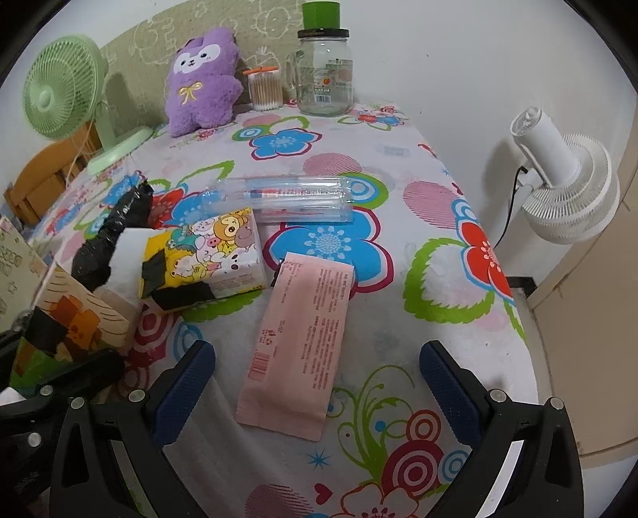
Taking the top-left corner as the origin, which would have the maximum y pixel coordinate, the flat pink pack at 302,347 or the cartoon-print tissue pack at 211,254?
The flat pink pack.

Suppose a haze effect is added that grows stronger toward the top of the picture; which of the flat pink pack at 302,347 or the cartoon-print tissue pack at 211,254 looks hazier?
The cartoon-print tissue pack.

The cartoon-print tissue pack at 211,254 lands on which side, left or right, if the image is flipped side-to-side?
Right.

